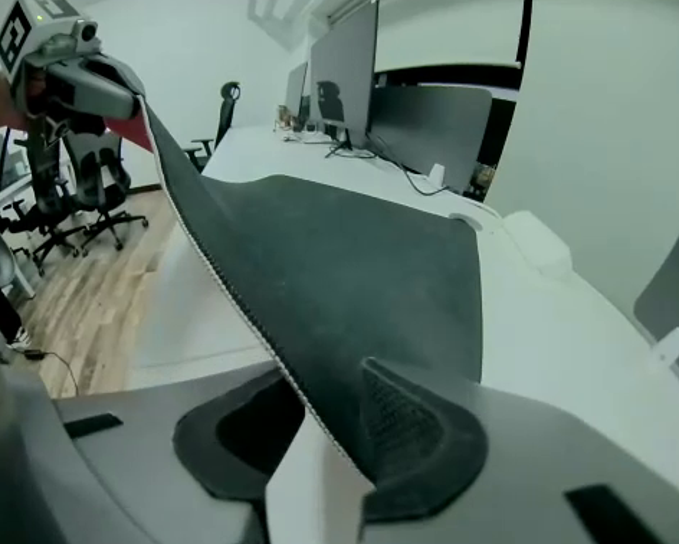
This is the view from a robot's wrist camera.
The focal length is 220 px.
What's the distance to the mat seen at <345, 275> from the camera position? Tell me briefly. If something is missing from the image, reply 'NOT_FOUND'.
Answer: 20.1 centimetres from the camera.
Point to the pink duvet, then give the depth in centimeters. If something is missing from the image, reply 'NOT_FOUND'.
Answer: NOT_FOUND
